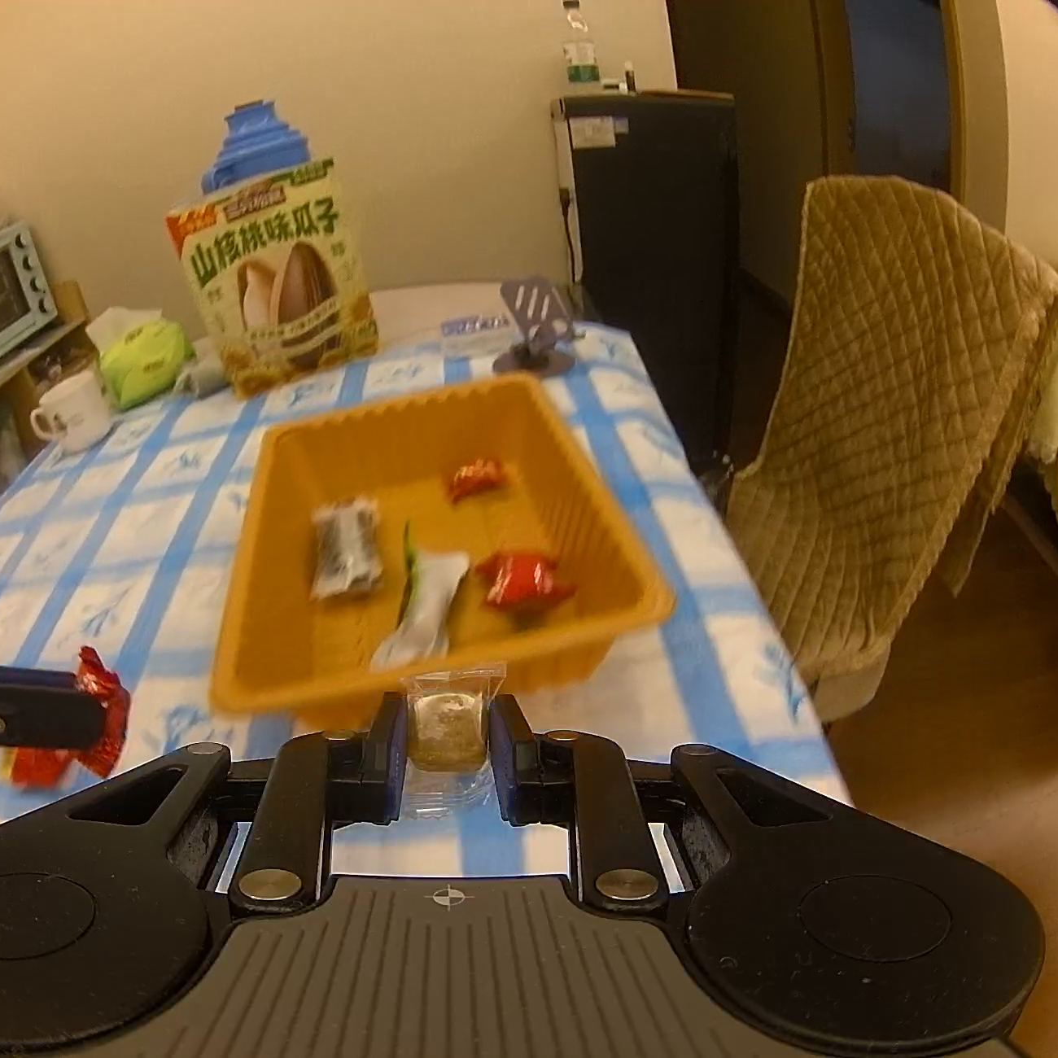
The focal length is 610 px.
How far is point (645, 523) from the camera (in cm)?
40.7
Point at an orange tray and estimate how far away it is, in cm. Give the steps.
Location: (293, 652)
Opposite edges: (227, 593), (622, 510)
Size in pixels = sqrt((622 - 227)^2 + (593 - 510)^2) = 404 px
Physical size: about 21.9 cm
Distance = focal length * physical size / size in pixels = 610 * 21.9 / 404 = 33.1 cm
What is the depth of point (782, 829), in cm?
6.2
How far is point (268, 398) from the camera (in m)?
0.680
